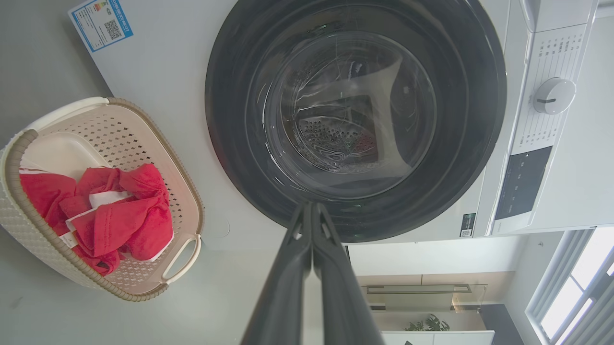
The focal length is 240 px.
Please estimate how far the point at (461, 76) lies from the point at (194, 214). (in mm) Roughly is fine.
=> approx. 494 millimeters
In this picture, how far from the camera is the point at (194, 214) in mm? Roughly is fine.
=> approx. 447 millimeters
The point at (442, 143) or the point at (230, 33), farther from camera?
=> the point at (442, 143)
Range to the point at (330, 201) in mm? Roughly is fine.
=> approx. 453 millimeters
